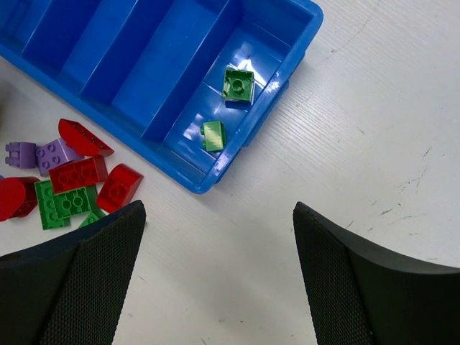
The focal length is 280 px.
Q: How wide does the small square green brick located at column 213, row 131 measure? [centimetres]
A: ~2.1 centimetres
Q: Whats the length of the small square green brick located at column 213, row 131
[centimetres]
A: ~3.3 centimetres
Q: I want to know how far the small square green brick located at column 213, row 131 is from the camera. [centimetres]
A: ~30.5 centimetres
